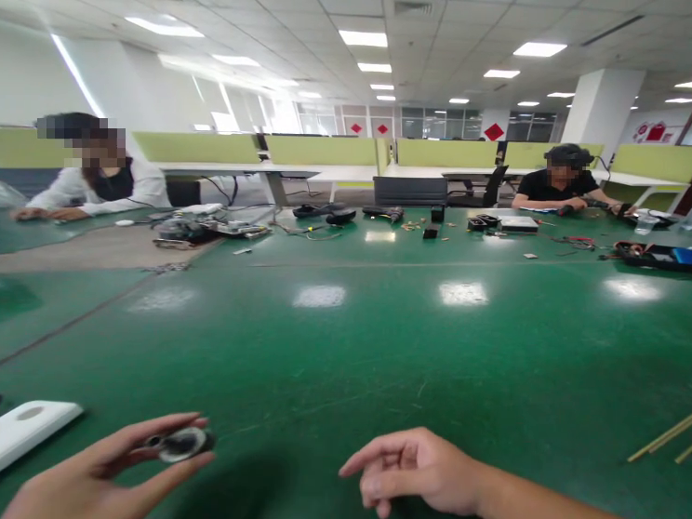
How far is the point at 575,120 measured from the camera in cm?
452.9

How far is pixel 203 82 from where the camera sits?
7.67m

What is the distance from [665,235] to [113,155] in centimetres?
251.6

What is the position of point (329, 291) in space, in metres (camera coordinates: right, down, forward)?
(-0.032, 0.105, 0.750)

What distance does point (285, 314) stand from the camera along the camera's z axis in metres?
0.67

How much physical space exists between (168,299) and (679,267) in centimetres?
138.0

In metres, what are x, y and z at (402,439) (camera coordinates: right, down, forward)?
(0.056, 0.244, 0.281)

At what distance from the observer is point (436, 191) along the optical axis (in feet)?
5.83

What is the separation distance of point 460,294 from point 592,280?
38.5 cm

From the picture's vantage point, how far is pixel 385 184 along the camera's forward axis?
1756 mm

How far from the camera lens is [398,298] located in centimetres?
67.3

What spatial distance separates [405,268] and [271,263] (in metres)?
0.41

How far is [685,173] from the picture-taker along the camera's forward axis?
6.929 feet

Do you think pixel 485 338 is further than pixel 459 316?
No

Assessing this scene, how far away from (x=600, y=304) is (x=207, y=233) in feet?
4.10

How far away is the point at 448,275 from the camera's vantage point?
2.489 ft

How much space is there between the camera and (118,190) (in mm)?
1903

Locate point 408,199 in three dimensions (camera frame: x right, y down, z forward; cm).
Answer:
(38.9, -49.9, 178.7)

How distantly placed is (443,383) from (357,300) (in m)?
0.32
